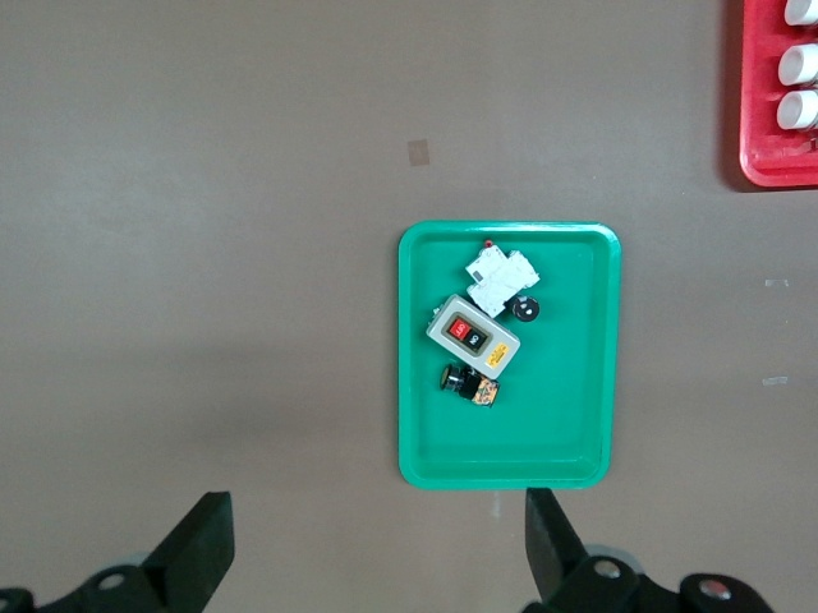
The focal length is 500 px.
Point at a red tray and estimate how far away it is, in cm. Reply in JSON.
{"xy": [780, 158], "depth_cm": 59.3}
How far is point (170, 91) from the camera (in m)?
0.578
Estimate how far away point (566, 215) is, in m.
0.599
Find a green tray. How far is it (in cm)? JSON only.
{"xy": [543, 437], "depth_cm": 63.2}
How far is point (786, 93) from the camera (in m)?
0.584
